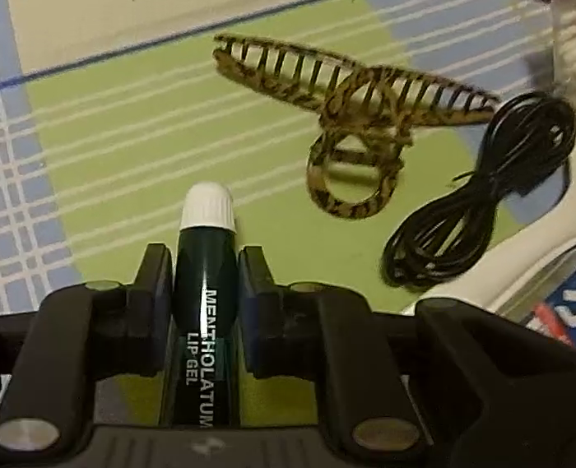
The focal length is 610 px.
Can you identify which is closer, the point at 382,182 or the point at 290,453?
the point at 290,453

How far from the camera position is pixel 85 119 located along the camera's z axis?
206 millimetres

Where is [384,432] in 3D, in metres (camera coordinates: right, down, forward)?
(0.011, 0.023, 0.068)

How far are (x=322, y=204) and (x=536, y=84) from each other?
113mm

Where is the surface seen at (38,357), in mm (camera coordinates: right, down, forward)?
(-33, 18, 78)

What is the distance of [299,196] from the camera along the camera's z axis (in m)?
0.207

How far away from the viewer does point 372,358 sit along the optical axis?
0.275 feet

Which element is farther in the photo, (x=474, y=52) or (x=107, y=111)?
(x=474, y=52)

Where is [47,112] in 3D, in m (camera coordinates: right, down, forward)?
(-0.086, -0.042, 0.204)

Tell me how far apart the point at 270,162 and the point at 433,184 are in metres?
0.059

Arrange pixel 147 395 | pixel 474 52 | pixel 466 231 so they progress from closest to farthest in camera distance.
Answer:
1. pixel 147 395
2. pixel 466 231
3. pixel 474 52

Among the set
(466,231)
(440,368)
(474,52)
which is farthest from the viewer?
(474,52)

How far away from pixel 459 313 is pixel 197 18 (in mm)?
175

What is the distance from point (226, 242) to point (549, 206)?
0.448 ft

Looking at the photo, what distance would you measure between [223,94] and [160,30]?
3.8 centimetres

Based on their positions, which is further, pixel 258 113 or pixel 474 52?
pixel 474 52

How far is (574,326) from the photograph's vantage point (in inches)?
6.64

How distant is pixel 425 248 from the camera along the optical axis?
0.629 feet

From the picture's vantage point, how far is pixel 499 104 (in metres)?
0.233

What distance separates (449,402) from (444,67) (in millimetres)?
184

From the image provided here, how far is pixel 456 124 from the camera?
0.740 feet

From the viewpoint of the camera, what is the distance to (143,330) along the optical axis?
100 mm

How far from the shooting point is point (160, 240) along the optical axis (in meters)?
0.194
